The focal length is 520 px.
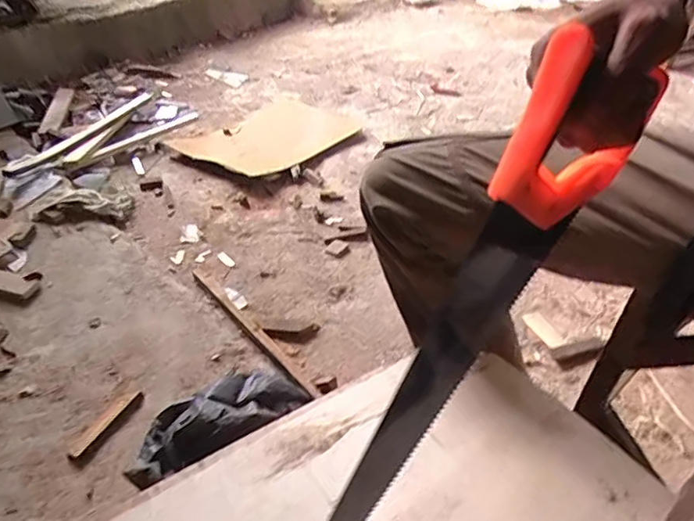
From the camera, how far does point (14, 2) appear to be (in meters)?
2.13

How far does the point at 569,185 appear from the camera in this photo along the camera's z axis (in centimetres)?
34.8

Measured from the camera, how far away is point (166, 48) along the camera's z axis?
2274 mm

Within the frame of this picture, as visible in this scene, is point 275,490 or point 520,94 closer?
point 275,490

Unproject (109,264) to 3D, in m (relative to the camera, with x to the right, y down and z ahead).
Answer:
(-0.519, 0.008, 1.118)

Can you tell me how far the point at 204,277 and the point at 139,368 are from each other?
0.925ft

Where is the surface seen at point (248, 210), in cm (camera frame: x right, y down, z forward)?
(-26.7, -13.6, 139.3)

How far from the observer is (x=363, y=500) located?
348 millimetres

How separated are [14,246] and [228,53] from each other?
1.52m

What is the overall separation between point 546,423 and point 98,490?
61.8cm

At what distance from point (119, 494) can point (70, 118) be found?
139.2cm

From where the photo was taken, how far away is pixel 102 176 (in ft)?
4.80

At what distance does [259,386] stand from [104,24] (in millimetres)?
1982

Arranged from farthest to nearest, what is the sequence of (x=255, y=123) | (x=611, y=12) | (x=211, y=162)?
1. (x=255, y=123)
2. (x=211, y=162)
3. (x=611, y=12)

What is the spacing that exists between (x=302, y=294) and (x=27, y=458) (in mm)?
579

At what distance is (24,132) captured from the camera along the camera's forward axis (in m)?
1.65

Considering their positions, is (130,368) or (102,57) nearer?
(130,368)

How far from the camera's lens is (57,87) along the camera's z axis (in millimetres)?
1820

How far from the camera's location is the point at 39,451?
2.565 feet

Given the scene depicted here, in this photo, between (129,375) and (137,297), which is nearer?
(129,375)

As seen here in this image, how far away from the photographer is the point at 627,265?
56.0cm

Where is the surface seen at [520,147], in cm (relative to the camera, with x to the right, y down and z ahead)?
(9.8, -6.4, 30.2)

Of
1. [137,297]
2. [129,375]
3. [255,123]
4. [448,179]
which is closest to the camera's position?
[448,179]
